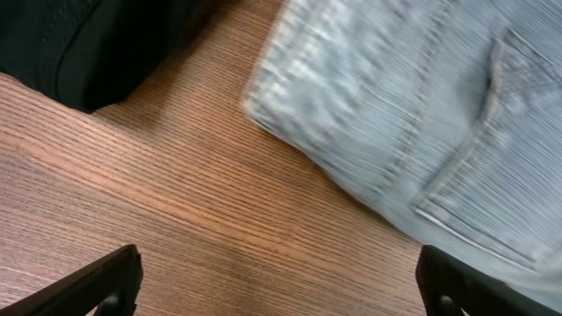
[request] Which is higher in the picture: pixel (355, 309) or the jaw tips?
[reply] The jaw tips
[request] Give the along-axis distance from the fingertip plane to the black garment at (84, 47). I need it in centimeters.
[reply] 5.6cm
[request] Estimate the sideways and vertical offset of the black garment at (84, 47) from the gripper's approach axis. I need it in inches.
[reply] Left 3.2in; up 2.4in
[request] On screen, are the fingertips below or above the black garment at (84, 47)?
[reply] Below
